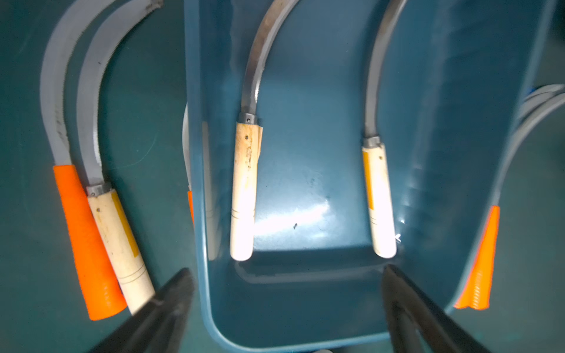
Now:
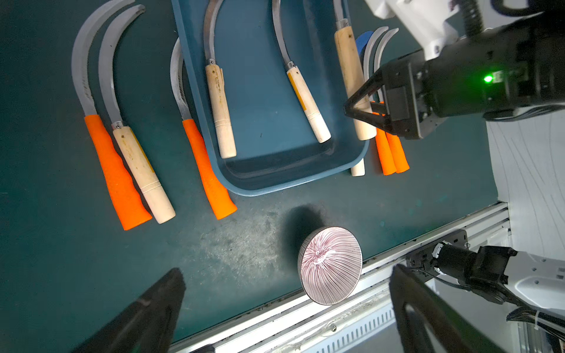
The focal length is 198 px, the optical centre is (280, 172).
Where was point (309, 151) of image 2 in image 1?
[358, 254]
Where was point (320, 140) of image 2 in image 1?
[377, 253]
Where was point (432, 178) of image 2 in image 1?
[513, 311]
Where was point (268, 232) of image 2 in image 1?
hidden
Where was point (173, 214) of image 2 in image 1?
hidden
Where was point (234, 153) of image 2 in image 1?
[245, 257]
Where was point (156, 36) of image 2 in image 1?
[172, 53]
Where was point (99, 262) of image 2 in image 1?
[65, 330]
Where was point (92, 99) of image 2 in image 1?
[67, 141]
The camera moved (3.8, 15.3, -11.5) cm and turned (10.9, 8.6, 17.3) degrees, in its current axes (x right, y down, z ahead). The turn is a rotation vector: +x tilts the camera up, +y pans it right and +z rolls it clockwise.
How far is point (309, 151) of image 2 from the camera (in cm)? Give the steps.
Match in image 1: (358, 254)
Lens distortion: small
Corrected for the turn = (358, 254) rotated by (-10.9, -8.6, -17.3) degrees = (358, 271)
Disparity in y = 271 - 151 = 120 px
Pixels from centre = 271 - 172 = 99 px
Depth = (focal length × move down - pixels from centre × move ahead) / disparity = (198 × 15.3 - 99 × (-11.5)) / 120 = (3029.4 - (-1138.5)) / 120 = 4167.9 / 120 = 34.7 cm
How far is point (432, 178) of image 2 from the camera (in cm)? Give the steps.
Match in image 1: (513, 311)
Lens distortion: small, but non-square pixels can throw off triangulation
Estimated depth ≈ 47.4 cm
